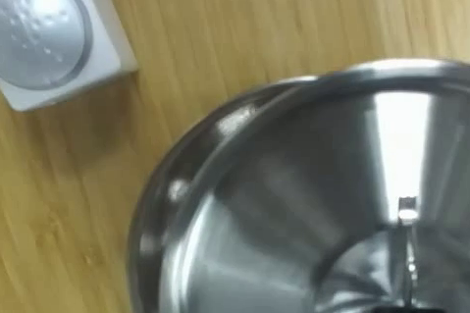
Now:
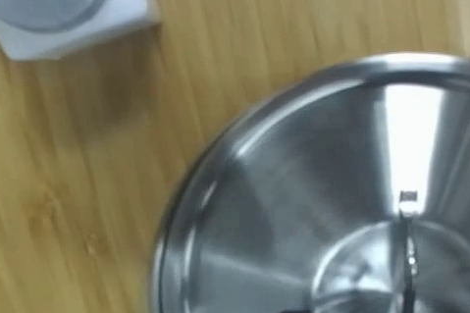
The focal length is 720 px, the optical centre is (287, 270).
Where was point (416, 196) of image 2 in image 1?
moved
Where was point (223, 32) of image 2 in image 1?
[189, 75]
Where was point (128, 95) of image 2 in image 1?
[113, 130]
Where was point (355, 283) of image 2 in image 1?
moved
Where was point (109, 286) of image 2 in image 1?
[105, 291]
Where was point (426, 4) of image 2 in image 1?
[357, 44]
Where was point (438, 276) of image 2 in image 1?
moved
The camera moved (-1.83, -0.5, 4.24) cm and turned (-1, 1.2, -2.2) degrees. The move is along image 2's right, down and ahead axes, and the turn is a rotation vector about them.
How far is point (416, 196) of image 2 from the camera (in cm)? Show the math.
In image 1: it moved, so can't triangulate
Depth by eye ≈ 17.8 cm
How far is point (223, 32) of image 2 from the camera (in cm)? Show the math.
In image 1: (189, 75)
Lens distortion: small
Without the rotation = (189, 75) rotated by (1, -1.2, 2.2) degrees = (181, 57)
Shift in x = 181 − 223 = -42 px
Pixels from centre = 181 − 287 = -106 px
Depth = (focal length × move right − pixels from centre × move ahead) ÷ shift = (720 × (-1.83) − (-106) × 4.24) ÷ (-42) = (-1317.6 − (-449.44)) ÷ (-42) = -868.16 ÷ (-42) = 20.7 cm
